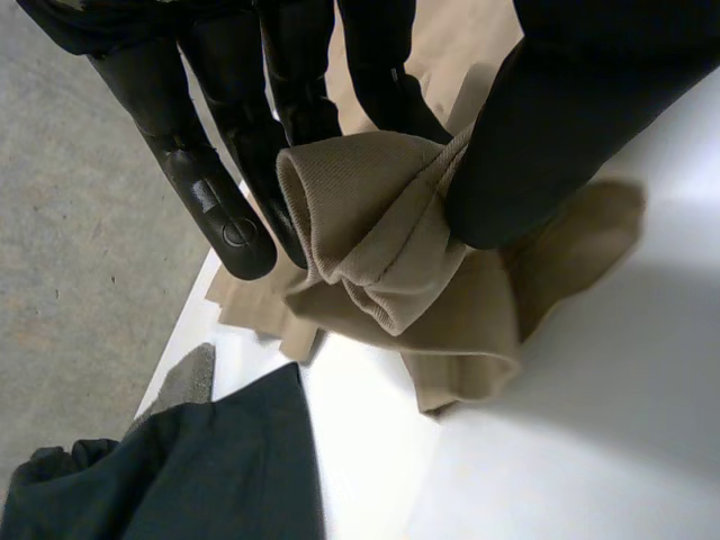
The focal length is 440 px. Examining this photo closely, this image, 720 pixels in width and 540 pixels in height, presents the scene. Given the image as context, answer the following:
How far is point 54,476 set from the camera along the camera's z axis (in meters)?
0.32

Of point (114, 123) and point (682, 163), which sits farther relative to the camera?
point (114, 123)

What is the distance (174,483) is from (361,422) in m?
0.13

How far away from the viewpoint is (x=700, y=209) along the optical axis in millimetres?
144

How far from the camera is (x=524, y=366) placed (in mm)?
168

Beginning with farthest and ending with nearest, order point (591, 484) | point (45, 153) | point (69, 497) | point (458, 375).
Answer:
point (45, 153) → point (69, 497) → point (458, 375) → point (591, 484)

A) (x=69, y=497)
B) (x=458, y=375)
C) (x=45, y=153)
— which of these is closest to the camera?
(x=458, y=375)

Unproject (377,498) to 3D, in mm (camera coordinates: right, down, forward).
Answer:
(7, 102, 198)

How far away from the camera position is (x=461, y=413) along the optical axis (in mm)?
182

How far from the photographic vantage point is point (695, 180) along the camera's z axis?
150mm

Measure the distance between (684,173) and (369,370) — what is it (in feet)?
0.54

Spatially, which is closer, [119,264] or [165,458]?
[165,458]

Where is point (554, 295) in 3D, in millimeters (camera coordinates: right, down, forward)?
(74, 8, 169)

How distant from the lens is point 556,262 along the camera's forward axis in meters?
0.17

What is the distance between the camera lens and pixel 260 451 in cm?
26.0

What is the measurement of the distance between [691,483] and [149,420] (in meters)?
0.30

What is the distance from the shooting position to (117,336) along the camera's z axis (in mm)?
602

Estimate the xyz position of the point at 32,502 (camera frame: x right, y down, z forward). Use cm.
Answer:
(-20.3, 14.1, 27.0)

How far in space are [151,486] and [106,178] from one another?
44.8cm

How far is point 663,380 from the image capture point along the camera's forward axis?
0.431ft

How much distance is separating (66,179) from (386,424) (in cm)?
54.6

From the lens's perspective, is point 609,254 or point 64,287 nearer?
point 609,254

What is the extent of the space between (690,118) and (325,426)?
0.717 feet
